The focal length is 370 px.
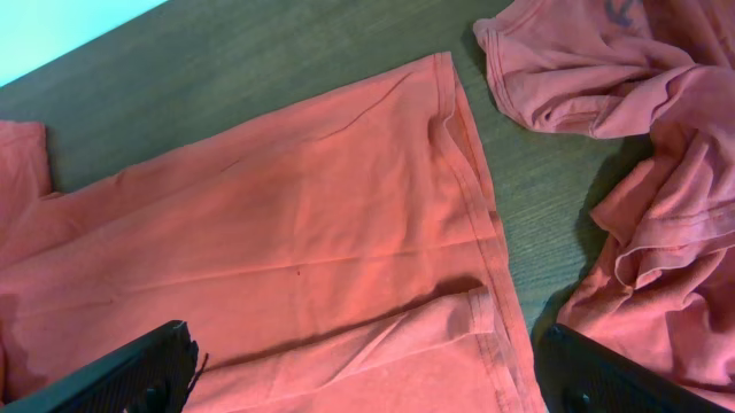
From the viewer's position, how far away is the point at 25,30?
36.7 cm

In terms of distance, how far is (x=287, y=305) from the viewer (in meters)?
0.306

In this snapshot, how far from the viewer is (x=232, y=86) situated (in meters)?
0.358

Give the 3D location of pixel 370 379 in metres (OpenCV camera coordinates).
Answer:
(0.005, 0.131, 0.280)

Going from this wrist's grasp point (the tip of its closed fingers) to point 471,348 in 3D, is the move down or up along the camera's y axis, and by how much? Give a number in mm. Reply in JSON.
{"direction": "down", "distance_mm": 71}

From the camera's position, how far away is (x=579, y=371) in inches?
3.06

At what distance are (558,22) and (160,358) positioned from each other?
14.10 inches

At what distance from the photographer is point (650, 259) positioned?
0.242 meters

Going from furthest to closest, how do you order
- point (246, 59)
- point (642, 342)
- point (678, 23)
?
point (246, 59) > point (678, 23) > point (642, 342)

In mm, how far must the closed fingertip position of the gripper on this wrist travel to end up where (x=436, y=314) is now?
199

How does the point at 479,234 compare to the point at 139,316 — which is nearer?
the point at 479,234

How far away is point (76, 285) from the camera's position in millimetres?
342

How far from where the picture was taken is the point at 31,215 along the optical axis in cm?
36.2

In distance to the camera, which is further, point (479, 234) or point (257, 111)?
point (257, 111)

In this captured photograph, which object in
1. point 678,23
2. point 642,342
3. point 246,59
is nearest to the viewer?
point 642,342

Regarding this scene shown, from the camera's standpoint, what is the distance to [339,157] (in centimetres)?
32.3

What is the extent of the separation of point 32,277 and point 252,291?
8.86 inches

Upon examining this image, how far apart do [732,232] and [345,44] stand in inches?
12.93

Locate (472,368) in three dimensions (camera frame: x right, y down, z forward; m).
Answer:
(0.080, 0.120, 0.272)

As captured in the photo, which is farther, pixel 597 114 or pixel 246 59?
pixel 246 59

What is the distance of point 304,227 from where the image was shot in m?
0.316

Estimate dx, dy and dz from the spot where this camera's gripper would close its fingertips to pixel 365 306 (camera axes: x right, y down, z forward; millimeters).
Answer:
(1, 45, 199)

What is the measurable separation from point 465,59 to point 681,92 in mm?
155

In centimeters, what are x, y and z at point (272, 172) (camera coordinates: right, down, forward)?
(-8.1, -2.9, 33.1)

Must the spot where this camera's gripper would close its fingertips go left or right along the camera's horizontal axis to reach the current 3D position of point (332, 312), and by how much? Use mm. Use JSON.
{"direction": "left", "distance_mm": 25}

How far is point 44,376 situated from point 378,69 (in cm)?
40.6

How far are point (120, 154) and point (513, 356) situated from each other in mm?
396
